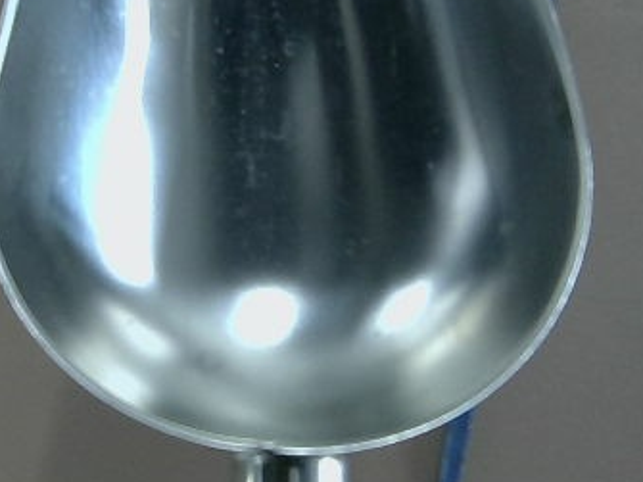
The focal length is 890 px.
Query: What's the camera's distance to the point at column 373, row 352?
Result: Somewhere near 5.3 in.
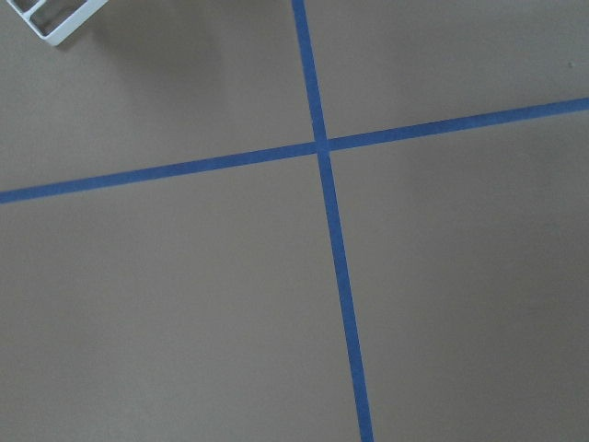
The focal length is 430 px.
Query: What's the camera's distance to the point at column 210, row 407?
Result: Somewhere near 13.2 in.
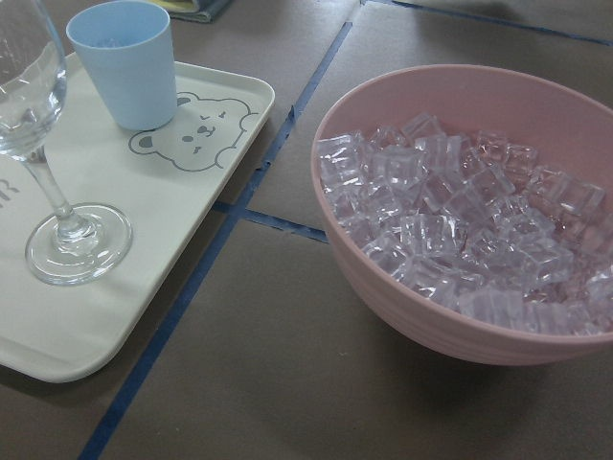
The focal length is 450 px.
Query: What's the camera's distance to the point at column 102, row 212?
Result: Somewhere near 12.9 in.
